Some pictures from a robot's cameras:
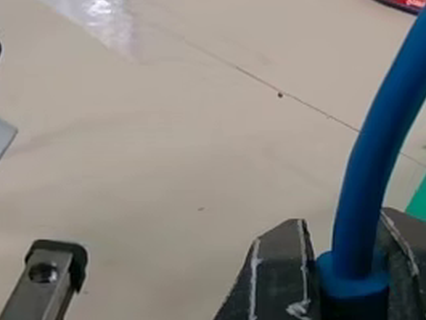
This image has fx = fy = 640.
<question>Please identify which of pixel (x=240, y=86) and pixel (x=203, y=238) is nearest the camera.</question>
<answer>pixel (x=203, y=238)</answer>
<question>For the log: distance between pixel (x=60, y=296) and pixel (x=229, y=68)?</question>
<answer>roughly 23.9 centimetres</answer>
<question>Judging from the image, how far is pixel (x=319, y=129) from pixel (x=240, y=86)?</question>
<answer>roughly 6.3 centimetres</answer>
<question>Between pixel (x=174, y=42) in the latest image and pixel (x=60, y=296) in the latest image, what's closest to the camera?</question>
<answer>pixel (x=60, y=296) in the latest image</answer>
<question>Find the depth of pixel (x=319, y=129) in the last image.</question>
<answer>roughly 29.5 centimetres</answer>
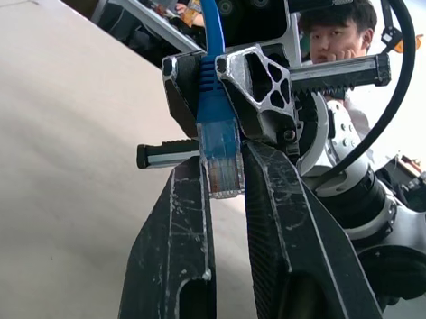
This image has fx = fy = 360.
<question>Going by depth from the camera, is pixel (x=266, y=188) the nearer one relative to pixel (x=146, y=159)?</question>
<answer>yes</answer>
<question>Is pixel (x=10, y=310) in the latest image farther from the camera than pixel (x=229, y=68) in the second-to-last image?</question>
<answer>no</answer>
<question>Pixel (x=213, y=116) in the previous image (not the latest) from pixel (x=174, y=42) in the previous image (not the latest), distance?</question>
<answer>roughly 10.4 centimetres</answer>
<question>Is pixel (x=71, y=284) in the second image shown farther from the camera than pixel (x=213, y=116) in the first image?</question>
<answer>no</answer>
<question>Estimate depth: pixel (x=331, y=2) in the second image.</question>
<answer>roughly 17.0 centimetres</answer>
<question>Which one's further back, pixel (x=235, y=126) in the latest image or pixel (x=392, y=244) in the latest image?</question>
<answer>pixel (x=392, y=244) in the latest image</answer>
